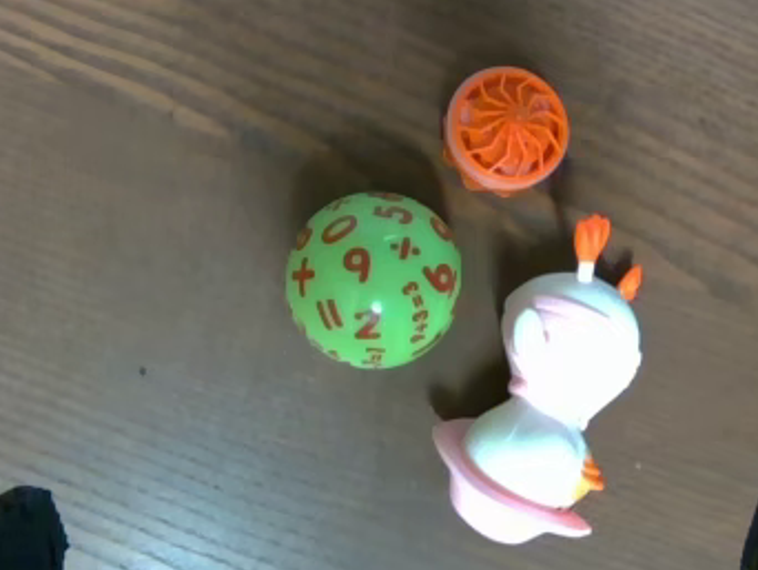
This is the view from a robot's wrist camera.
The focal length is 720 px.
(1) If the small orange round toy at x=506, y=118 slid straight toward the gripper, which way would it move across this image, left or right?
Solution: Left
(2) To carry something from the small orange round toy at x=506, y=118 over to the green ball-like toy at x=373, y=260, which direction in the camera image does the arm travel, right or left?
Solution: Left
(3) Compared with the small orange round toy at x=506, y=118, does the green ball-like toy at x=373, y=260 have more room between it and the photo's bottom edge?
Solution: No
